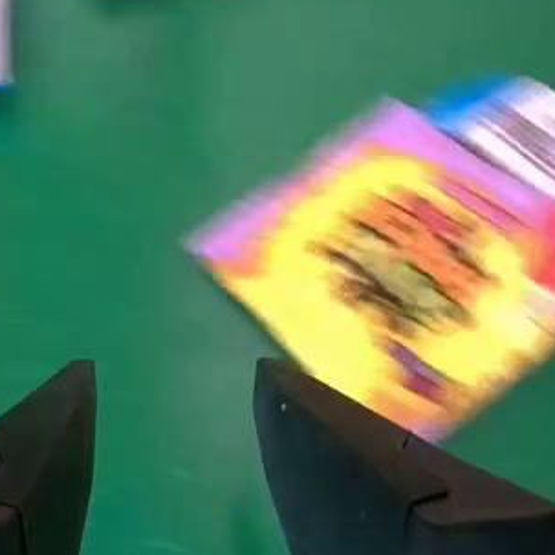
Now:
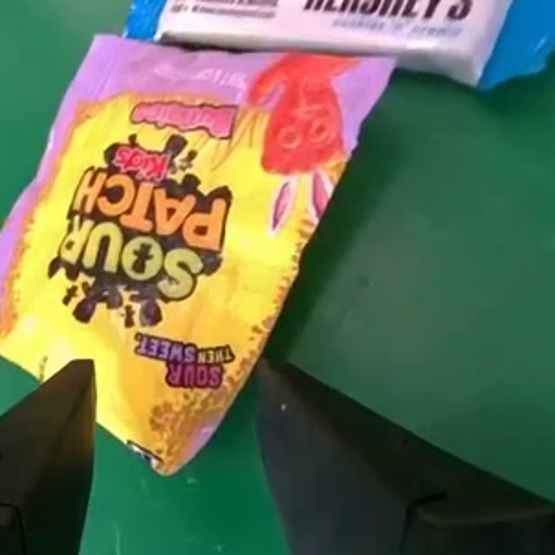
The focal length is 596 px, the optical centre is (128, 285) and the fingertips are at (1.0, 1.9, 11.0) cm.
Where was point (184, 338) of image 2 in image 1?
[428, 361]
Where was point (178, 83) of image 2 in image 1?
[482, 182]
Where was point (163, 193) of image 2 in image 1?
[447, 250]
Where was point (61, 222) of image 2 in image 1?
[334, 220]
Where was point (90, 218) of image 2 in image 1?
[374, 234]
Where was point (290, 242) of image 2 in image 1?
[535, 335]
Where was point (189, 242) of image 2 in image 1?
[453, 297]
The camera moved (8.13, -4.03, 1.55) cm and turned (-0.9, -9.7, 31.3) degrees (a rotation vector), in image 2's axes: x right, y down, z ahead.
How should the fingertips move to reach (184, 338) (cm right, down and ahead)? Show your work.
Match in image 1: (428, 361)
Lens distortion: small
Without the rotation = (428, 361) rotated by (0.9, 9.7, -31.3) degrees = (556, 146)
Parallax in x = 556 - 184 = 372 px
Pixels from centre = 556 - 128 = 428 px
Depth = (focal length * move right - pixels from centre * move ahead) / parallax = (596 * 8.13 - 428 * 1.55) / 372 = (4845.48 - 663.4) / 372 = 4182.08 / 372 = 11.2 cm
Right of the camera = (x - centre x) * depth / focal length = (184 - 128) * 11.2 / 596 = 1.1 cm
Down from the camera = (y - centre y) * depth / focal length = (338 - 285) * 11.2 / 596 = 1.0 cm
Offset = (right, down, depth) - fingertips = (1.1, 1.0, 11.2) - (1.0, 1.9, 11.0) = (0.1, -0.9, 0.2) cm
Between the fingers? maybe
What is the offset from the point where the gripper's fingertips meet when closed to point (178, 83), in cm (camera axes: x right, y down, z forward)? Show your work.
Match in image 1: (482, 182)
Lens distortion: small
Without the rotation = (482, 182) rotated by (0.9, 9.7, -31.3) degrees = (505, -58)
Parallax in x = 505 - 178 = 327 px
Pixels from centre = 505 - 128 = 377 px
Depth = (focal length * move right - pixels from centre * move ahead) / parallax = (596 * 8.13 - 377 * 1.55) / 327 = (4845.48 - 584.35) / 327 = 4261.13 / 327 = 13.0 cm
Right of the camera = (x - centre x) * depth / focal length = (178 - 128) * 13.0 / 596 = 1.1 cm
Down from the camera = (y - centre y) * depth / focal length = (83 - 285) * 13.0 / 596 = -4.4 cm
Offset = (right, down, depth) - fingertips = (1.1, -4.4, 13.0) - (1.0, 1.9, 11.0) = (0.1, -6.3, 2.0) cm
Between the fingers? no
